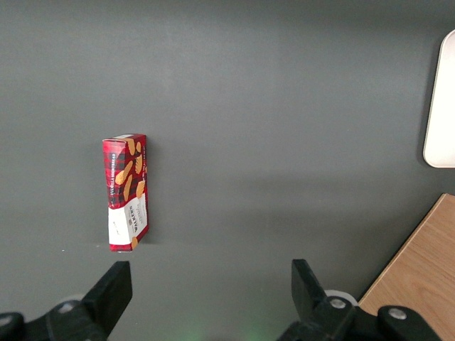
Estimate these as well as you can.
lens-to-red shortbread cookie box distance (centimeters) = 46.9
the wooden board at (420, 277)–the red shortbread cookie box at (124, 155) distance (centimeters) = 58.3
